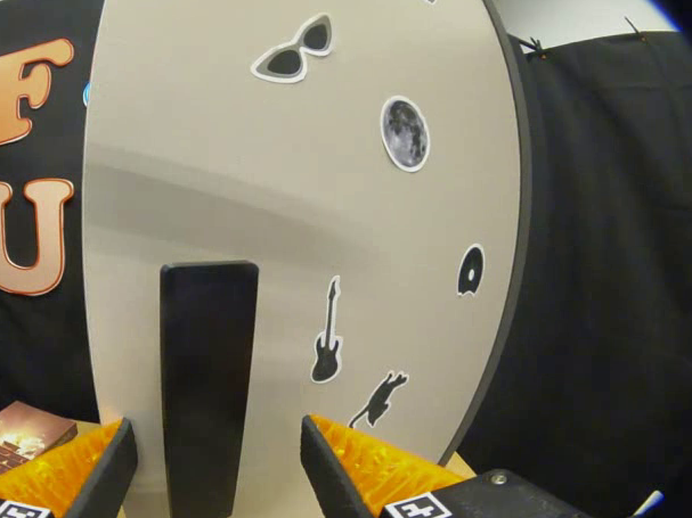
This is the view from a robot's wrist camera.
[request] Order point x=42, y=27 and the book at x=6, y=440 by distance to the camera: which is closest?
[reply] The book at x=6, y=440.
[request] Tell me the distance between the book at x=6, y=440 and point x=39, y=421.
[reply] 8.5cm.
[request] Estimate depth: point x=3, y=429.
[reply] 37.2cm.
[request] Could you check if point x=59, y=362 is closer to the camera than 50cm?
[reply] No.
